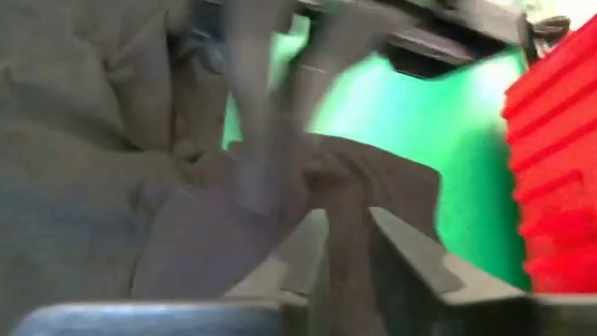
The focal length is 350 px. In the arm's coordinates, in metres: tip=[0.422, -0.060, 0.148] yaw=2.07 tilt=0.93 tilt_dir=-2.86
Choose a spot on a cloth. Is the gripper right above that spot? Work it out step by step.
Cloth: at (95, 105)
Going straight down, the gripper lands at: (264, 306)
Gap right in the picture ~ -0.133 m
Gap up in the picture ~ 0.125 m
Picture right, in the arm's axes = (cos(yaw), sin(yaw)) = (cos(2.07), sin(2.07)) = (-0.479, 0.878)
Picture up, in the arm's axes = (-sin(yaw), cos(yaw)) = (-0.878, -0.479)
Move = gap right * picture right + gap up * picture up = -0.133 * (-0.479, 0.878) + 0.125 * (-0.878, -0.479) = (-0.046, -0.177) m
Target = tip + move = (0.422, -0.060) + (-0.046, -0.177) = (0.376, -0.237) m
Distance to move = sqrt((-0.046)**2 + (-0.177)**2) = 0.183 m
Lined up (within 0.02 m)? 0.183 >= 0.02, so no
